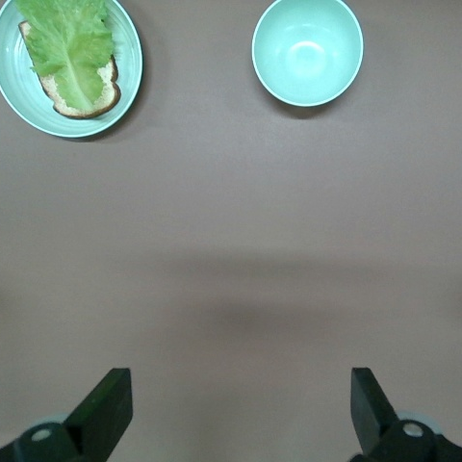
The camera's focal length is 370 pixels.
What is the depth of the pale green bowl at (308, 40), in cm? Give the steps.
Physical size ≈ 13.5 cm
Edge pixels: (252, 53), (363, 53)
Apparent size = 363 − 252 = 111 px
Distance from the camera = focal length × physical size / apparent size = 370 × 13.5 / 111 = 45.0 cm
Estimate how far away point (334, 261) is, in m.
0.547
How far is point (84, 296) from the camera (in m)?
0.565
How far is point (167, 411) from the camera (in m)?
0.593
